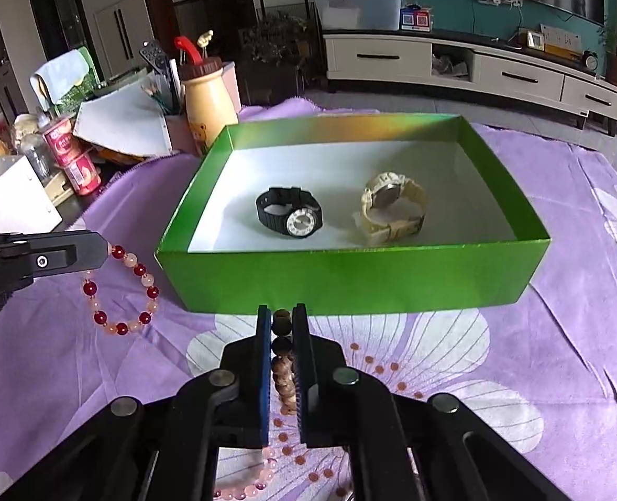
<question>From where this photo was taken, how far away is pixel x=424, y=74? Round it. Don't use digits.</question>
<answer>one hundred fifty-two centimetres</answer>
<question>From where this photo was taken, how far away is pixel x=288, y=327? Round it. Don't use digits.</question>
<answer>twelve centimetres</answer>
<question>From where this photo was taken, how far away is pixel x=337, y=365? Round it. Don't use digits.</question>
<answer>nine centimetres</answer>
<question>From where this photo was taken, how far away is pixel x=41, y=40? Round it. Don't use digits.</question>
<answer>two hundred eight centimetres</answer>
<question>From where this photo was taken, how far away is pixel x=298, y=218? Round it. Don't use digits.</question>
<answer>twenty-nine centimetres</answer>
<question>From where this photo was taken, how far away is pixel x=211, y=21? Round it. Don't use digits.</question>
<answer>two hundred sixty-eight centimetres</answer>
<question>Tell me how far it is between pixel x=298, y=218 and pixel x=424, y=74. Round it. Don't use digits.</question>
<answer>one hundred sixty-nine centimetres</answer>
